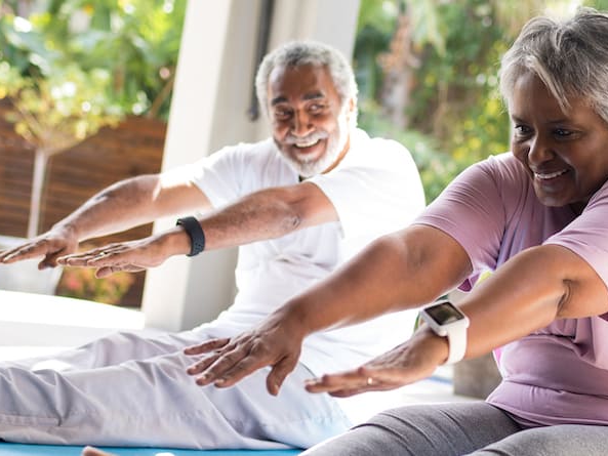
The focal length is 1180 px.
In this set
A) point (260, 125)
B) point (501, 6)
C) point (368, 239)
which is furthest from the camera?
point (501, 6)

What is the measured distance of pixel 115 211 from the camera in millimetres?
2700

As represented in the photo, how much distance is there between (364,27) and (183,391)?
6.89 meters

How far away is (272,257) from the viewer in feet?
9.40

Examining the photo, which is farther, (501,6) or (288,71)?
(501,6)

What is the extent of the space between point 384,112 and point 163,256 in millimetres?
7220

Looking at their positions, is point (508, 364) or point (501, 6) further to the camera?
point (501, 6)

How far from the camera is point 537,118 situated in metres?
1.71

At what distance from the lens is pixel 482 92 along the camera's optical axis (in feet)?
29.6

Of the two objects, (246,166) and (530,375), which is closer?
(530,375)

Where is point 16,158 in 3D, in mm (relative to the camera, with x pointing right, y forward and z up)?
(-2124, 8765, 516)

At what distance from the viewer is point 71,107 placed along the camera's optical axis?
27.2 ft

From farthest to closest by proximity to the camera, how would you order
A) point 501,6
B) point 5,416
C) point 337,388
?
1. point 501,6
2. point 5,416
3. point 337,388

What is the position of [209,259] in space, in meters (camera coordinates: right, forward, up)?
(-0.42, 5.24, -0.14)

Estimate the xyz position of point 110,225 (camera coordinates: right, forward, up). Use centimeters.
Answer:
(-44, 268, 0)

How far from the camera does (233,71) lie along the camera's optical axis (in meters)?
5.27

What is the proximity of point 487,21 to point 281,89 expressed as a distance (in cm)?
640

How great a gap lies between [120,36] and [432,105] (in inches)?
97.7

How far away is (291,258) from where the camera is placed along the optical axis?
2.81 metres

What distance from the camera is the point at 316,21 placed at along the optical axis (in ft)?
16.8

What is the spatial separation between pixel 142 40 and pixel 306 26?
13.6 ft

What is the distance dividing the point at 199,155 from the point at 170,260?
49cm

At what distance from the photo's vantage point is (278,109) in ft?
9.34
